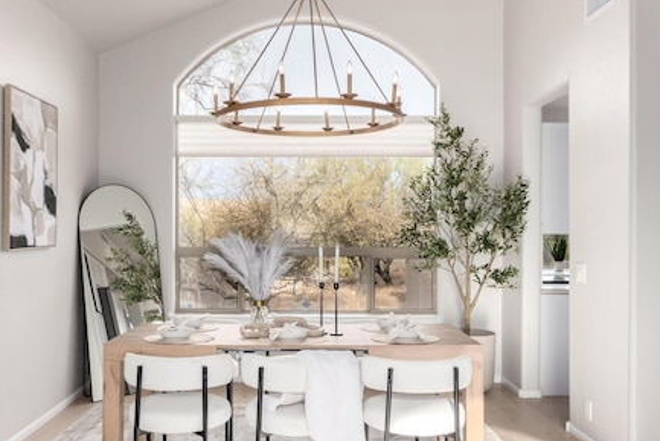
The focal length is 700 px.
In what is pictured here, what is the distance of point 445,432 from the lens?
10.7 ft

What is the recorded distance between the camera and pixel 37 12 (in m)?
4.46

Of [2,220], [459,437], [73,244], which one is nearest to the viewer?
[459,437]

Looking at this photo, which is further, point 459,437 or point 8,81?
point 8,81

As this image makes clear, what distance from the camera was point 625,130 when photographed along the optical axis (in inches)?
147

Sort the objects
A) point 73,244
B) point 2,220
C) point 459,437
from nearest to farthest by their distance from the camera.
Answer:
1. point 459,437
2. point 2,220
3. point 73,244

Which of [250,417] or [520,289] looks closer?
[250,417]

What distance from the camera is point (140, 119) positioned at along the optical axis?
237 inches

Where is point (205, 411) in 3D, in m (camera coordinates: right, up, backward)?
(-0.57, -0.87, -3.20)

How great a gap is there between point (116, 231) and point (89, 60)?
1.42 meters

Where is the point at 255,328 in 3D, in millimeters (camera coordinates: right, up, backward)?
(-406, -588, -3791)

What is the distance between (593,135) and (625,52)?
1.93 ft

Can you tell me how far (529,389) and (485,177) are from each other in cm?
173

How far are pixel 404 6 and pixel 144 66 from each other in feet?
7.66

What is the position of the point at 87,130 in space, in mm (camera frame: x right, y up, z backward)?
(-1988, 738, -5670)

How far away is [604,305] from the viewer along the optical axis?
4004 mm

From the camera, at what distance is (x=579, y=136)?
4.37m

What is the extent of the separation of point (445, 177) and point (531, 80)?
99 cm

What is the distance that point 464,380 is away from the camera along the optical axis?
10.7ft

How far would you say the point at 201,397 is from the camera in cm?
343

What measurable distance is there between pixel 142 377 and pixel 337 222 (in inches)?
121

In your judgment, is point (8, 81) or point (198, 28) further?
point (198, 28)

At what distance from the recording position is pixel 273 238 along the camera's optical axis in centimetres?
411
